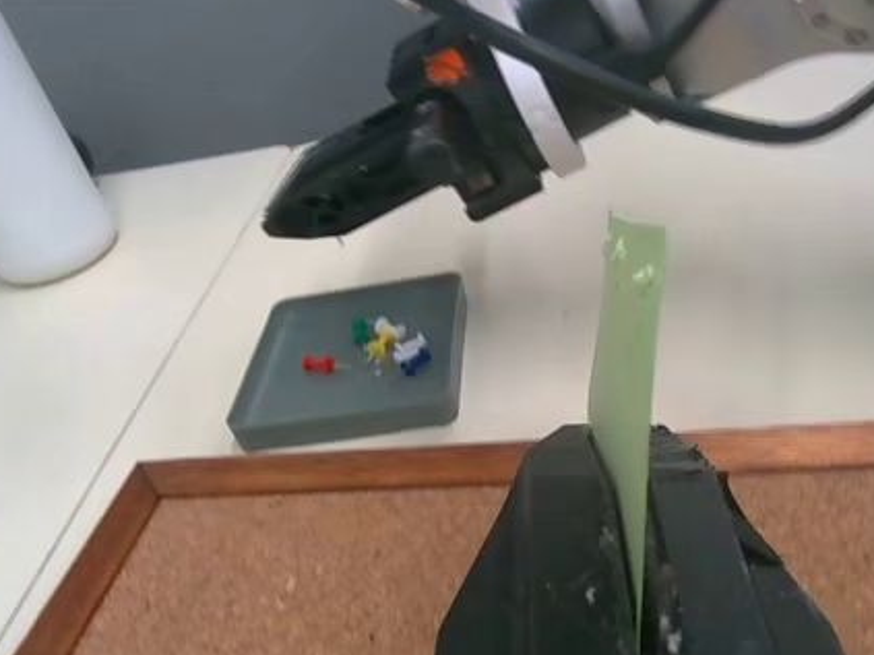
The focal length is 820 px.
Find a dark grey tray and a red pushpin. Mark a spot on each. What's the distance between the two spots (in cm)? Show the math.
Dark grey tray: at (282, 408), depth ~ 32.4 cm
Red pushpin: at (315, 364), depth ~ 34.1 cm
Difference across the image ~ 2.0 cm
Depth difference = 34.1 - 32.4 = 1.7 cm
Straight-line distance = sqrt(difference across the image**2 + depth difference**2) = sqrt(2.0**2 + 1.7**2) = 2.6 cm
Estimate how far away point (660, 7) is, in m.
0.243
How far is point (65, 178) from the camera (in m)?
0.457
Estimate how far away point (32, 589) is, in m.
0.278
